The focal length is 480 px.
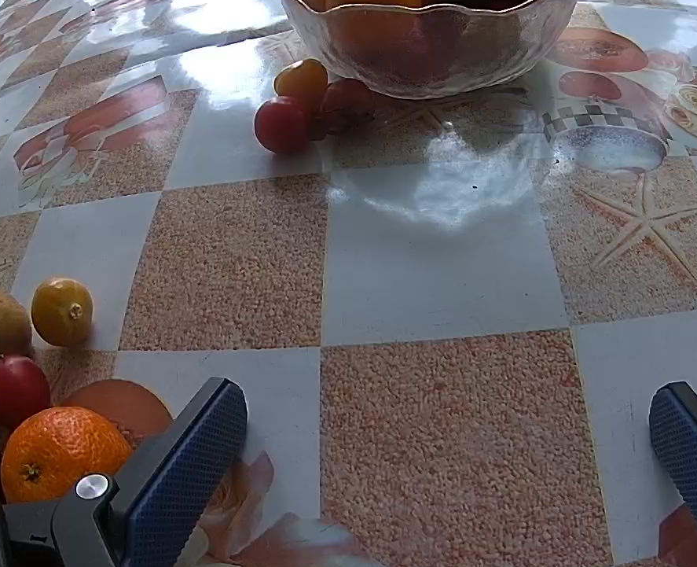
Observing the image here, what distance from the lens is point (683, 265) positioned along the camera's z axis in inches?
4.68

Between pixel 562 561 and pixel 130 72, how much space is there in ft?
0.871

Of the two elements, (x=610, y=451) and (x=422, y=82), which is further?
(x=422, y=82)

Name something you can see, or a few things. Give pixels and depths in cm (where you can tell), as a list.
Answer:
- yellow fruit (62, 311): 12.9 cm
- glass bowl (432, 53)
- red tomato (17, 388)

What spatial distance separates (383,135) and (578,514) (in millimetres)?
132

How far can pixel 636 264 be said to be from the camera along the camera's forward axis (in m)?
0.122

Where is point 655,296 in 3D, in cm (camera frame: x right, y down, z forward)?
(8.5, 0.5, 11.6)

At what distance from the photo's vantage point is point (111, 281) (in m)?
0.147

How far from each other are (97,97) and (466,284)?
20.4 cm

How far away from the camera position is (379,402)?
0.376ft

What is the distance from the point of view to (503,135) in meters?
0.156

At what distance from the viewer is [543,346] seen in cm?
11.5

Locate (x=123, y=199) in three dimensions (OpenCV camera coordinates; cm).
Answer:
(-8.5, -2.9, 16.6)

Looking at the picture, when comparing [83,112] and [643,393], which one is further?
[83,112]

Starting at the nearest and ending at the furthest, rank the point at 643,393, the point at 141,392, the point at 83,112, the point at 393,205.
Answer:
1. the point at 643,393
2. the point at 141,392
3. the point at 393,205
4. the point at 83,112

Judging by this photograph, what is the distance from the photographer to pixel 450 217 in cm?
14.0

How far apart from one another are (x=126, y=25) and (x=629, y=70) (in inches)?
11.26

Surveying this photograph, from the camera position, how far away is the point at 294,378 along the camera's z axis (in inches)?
4.78
